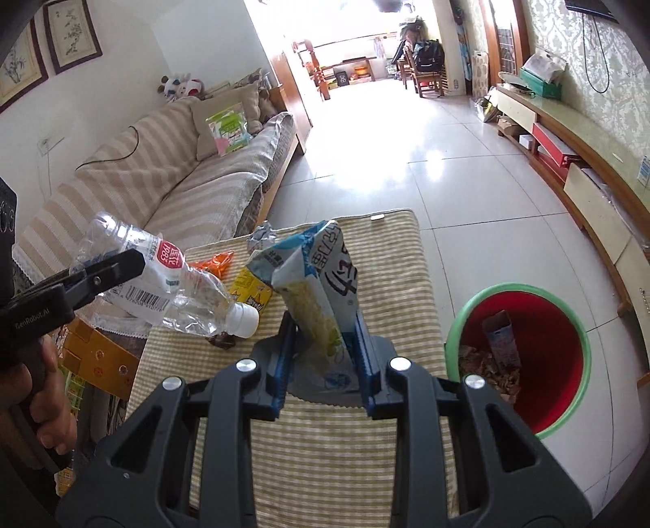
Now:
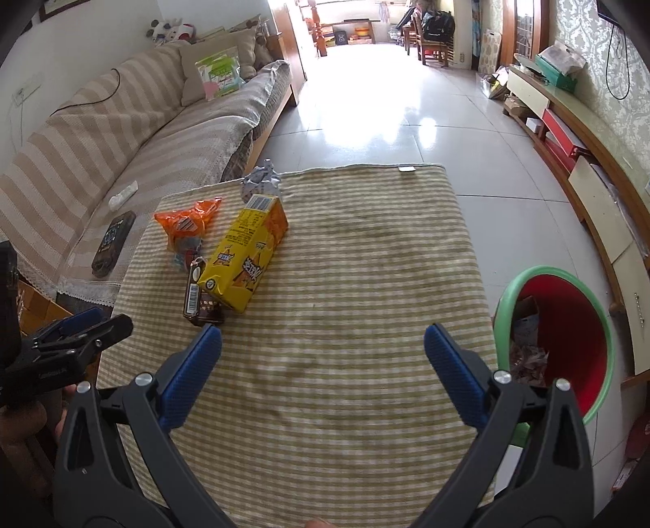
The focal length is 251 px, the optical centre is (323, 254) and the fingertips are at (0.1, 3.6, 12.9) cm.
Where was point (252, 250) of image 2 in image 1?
[253, 292]
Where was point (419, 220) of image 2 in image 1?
[382, 260]
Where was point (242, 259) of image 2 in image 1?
[246, 298]
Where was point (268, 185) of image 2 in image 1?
[266, 241]
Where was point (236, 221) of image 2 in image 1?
[242, 271]
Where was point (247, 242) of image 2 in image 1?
[249, 286]
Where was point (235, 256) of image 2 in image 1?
[240, 296]
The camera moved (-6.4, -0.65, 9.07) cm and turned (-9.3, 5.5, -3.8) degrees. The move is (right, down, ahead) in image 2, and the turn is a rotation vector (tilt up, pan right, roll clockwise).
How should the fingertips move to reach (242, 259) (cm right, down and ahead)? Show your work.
Same point in image 1: (246, 298)
Lens distortion: too large to triangulate
Depth by eye ≈ 24.6 cm
Right of the camera ≈ -8.2 cm
Down from the camera ≈ 0.5 cm
Offset = (right, down, depth) − fingertips = (-8.2, 0.5, 24.6) − (0.1, 3.6, 12.9) = (-8.3, -3.1, 11.7) cm
Between the fingers? no
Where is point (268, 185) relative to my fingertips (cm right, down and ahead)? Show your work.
Same point in image 1: (266, 241)
Lens distortion: small
Corrected for the turn = (266, 241) rotated by (9.3, -5.5, 3.8) degrees = (241, 194)
Parallax in x = 241 − 268 = -27 px
Pixels from centre = 241 − 323 = -82 px
Depth = (focal length × move right − pixels from centre × move ahead) / parallax = (251 × (-6.4) − (-82) × 9.07) / (-27) = (-1606.4 − (-743.74)) / (-27) = -862.66 / (-27) = 32.0 cm
Right of the camera ≈ -7.3 cm
Down from the camera ≈ -9.3 cm
Offset = (right, down, depth) − fingertips = (-7.3, -9.3, 32.0) − (0.1, 3.6, 12.9) = (-7.4, -12.9, 19.1) cm
Between the fingers? no
